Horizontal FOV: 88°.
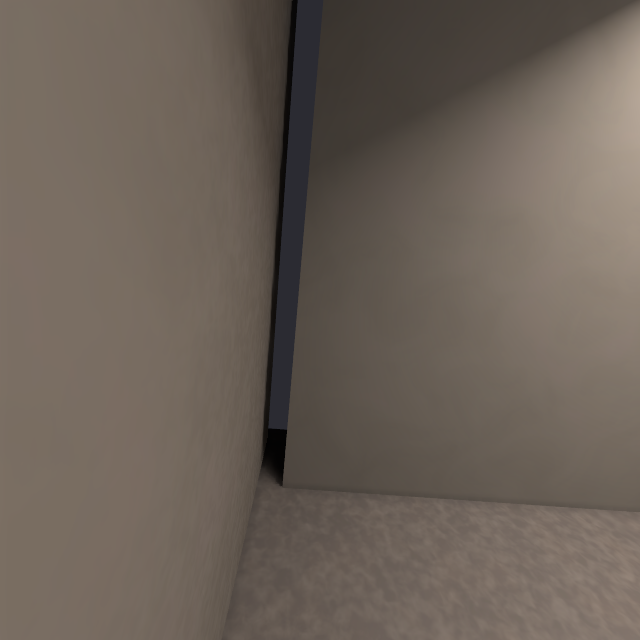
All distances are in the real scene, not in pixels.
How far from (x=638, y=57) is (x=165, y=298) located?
6.190 feet

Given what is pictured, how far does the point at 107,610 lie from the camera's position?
1.082 ft

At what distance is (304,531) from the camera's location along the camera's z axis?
1433 mm

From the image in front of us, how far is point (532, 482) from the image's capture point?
1.69 m

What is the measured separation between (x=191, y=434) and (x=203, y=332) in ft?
0.56

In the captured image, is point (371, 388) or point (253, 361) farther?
point (371, 388)

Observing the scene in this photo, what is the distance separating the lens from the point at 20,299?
197mm

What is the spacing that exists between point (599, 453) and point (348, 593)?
4.650 ft

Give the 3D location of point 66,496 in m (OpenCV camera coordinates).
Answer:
(-0.195, 0.136, 0.254)

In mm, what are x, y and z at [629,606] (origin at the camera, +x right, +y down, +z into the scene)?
(1178, 1090, 1254)

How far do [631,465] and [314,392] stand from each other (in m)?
1.67

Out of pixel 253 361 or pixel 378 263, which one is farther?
pixel 378 263

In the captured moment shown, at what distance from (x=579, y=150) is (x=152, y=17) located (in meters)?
1.61

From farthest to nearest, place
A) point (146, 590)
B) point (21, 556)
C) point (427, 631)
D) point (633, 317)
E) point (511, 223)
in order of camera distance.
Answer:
point (633, 317) > point (511, 223) > point (427, 631) > point (146, 590) > point (21, 556)

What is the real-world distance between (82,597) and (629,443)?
2250 millimetres

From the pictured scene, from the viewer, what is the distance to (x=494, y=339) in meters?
1.50

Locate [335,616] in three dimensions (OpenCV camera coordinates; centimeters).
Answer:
(5.3, 100.8, 112.1)

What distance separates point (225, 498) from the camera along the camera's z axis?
0.89 metres

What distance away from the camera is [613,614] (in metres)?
1.22

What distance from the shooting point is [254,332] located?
1130mm

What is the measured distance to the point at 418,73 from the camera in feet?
4.07

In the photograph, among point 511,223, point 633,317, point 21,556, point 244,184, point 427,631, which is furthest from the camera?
point 633,317

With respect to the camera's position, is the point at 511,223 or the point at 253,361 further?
the point at 511,223
